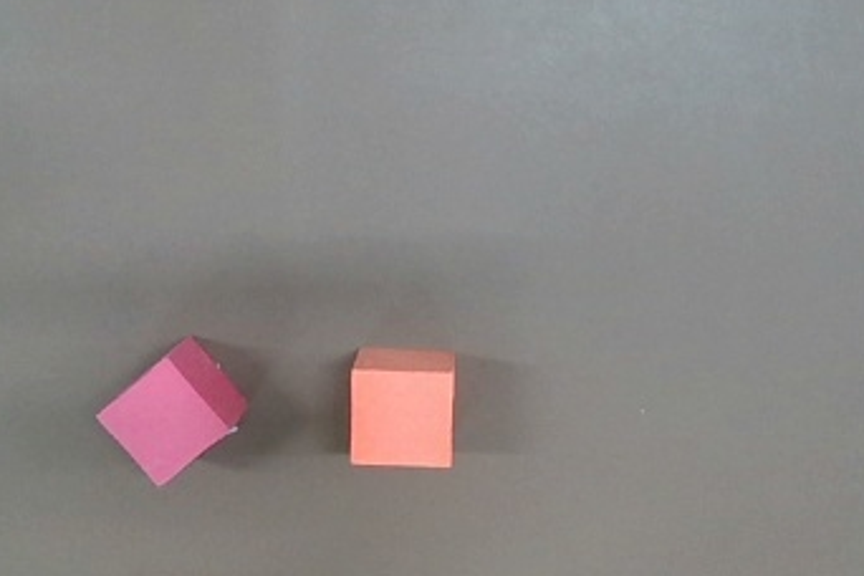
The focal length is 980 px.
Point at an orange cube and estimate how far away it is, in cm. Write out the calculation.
Location: (400, 385)
Edges: (402, 349), (402, 466)
Apparent size = 466 − 349 = 117 px
Actual size ≈ 7.2 cm
Distance = focal length × actual size / apparent size = 980 × 7.2 / 117 = 60.3 cm
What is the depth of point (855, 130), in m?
0.620
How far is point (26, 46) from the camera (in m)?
0.610
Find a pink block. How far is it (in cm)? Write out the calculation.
Location: (183, 405)
Edges: (129, 452), (224, 372)
Apparent size = √((224 − 129)² + (452 − 372)²) = 124 px
Actual size ≈ 7.5 cm
Distance = focal length × actual size / apparent size = 980 × 7.5 / 124 = 59.3 cm
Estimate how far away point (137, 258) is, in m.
0.632
